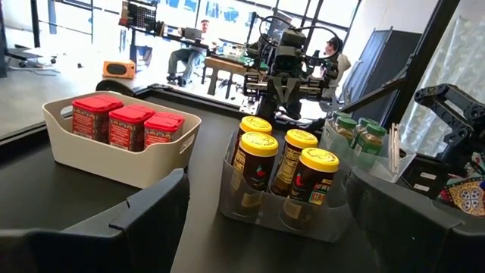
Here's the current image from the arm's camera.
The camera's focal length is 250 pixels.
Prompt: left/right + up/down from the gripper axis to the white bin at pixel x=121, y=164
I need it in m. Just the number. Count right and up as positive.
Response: -0.191, -0.102

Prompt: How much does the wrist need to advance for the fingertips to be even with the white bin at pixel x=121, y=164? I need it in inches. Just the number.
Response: 8.8

